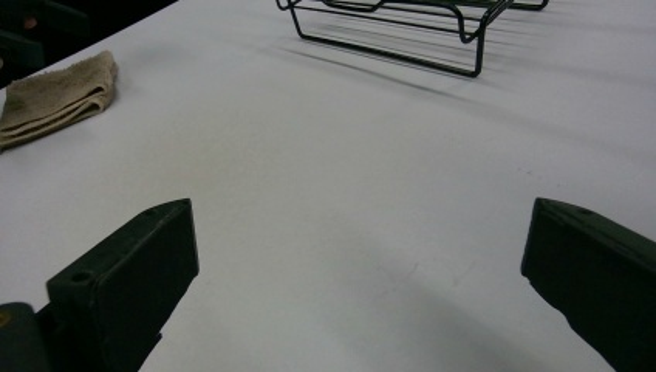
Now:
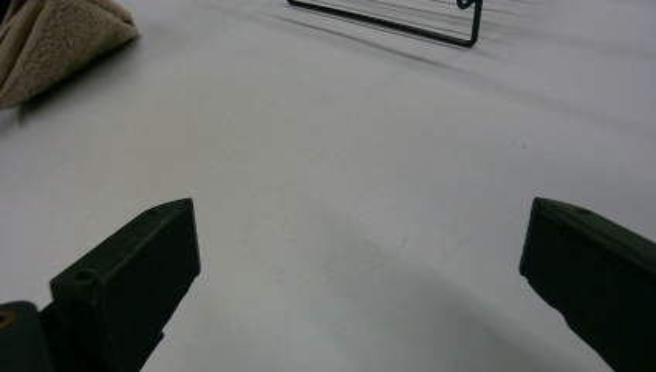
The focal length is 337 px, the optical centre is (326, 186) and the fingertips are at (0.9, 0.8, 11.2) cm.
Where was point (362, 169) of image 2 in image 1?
[374, 196]
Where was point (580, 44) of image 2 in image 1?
[581, 73]
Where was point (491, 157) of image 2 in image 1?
[498, 183]
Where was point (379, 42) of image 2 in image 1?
[388, 74]
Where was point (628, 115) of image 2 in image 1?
[629, 142]
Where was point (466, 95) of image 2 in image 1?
[472, 123]
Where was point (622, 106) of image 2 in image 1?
[623, 133]
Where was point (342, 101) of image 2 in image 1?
[353, 130]
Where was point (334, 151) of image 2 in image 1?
[347, 178]
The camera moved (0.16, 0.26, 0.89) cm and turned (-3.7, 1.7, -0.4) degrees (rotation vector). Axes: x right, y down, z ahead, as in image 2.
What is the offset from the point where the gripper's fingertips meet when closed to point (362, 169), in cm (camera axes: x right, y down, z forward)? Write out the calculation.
Same point in image 1: (374, 196)
Lens distortion: small
With the camera's turn undone = (374, 196) rotated by (3.7, -1.7, 0.4) degrees = (364, 175)
Shift in y = 175 - 169 = 6 px, too small to triangulate
Depth ≈ 18.6 cm
Right of the camera = (x - centre x) · depth / focal length = (362 - 326) · 18.6 / 337 = 2.0 cm
Down from the camera = (y - centre y) · depth / focal length = (169 - 186) · 18.6 / 337 = -0.9 cm
From the fingertips = (right, down, depth) - fingertips = (2.0, -0.9, 18.6) - (0.9, 0.8, 11.2) = (1.1, -1.7, 7.4) cm
If I closed now, would that point be between the fingertips? no
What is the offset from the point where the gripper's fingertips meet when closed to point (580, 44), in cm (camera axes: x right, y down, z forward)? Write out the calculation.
Same point in image 1: (581, 73)
Lens distortion: small
With the camera's turn undone = (581, 73) rotated by (3.7, -1.7, 0.4) degrees = (572, 53)
Shift in y = 53 - 44 = 9 px, too small to triangulate
Depth ≈ 21.1 cm
Right of the camera ≈ 16.1 cm
Down from the camera ≈ -9.0 cm
From the fingertips = (right, down, depth) - fingertips = (16.1, -9.0, 21.1) - (0.9, 0.8, 11.2) = (15.2, -9.8, 9.9) cm
If I closed now, would that point be between the fingertips? no
